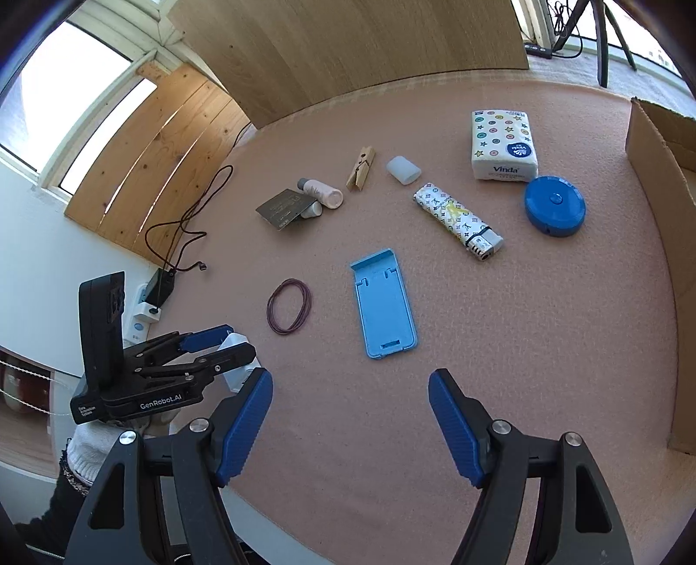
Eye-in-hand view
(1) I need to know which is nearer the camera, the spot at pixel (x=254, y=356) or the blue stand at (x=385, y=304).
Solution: The blue stand at (x=385, y=304)
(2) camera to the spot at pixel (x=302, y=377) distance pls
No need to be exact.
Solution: About 21 cm
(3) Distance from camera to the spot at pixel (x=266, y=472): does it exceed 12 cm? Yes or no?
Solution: Yes
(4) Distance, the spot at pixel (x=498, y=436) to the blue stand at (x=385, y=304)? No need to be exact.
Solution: About 13 cm
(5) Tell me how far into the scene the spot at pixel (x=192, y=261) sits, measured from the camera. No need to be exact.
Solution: About 40 cm
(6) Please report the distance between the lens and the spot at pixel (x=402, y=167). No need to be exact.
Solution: About 22 cm
